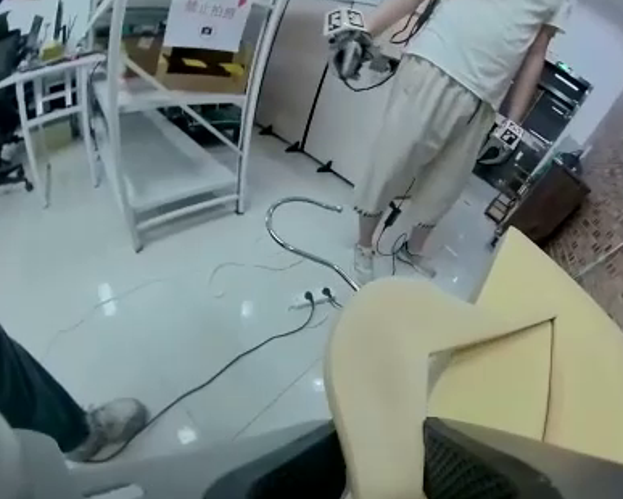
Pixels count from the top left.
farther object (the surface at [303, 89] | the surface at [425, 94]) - The surface at [303, 89].
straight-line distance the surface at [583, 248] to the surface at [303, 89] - 2.65 m.
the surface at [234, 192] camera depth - 1.48 m.
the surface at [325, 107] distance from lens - 2.11 m.
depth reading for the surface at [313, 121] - 2.26 m.
